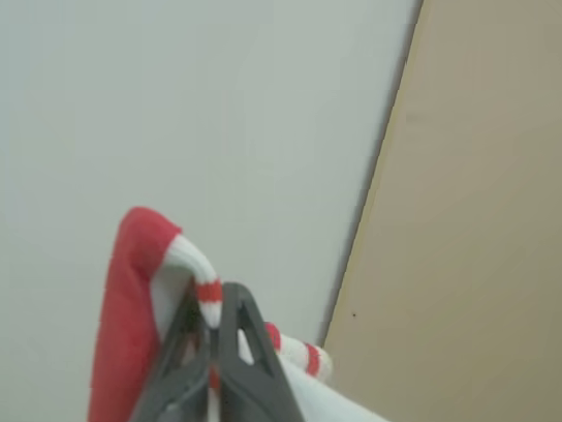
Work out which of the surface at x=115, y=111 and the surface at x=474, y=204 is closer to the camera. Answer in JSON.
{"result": "surface at x=115, y=111"}
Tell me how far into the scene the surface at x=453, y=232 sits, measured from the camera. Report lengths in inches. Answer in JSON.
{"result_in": 28.6}
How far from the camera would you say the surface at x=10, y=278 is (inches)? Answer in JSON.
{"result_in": 19.7}
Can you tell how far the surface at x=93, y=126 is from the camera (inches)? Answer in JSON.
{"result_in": 21.7}
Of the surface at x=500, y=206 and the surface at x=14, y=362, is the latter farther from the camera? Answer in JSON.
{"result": false}
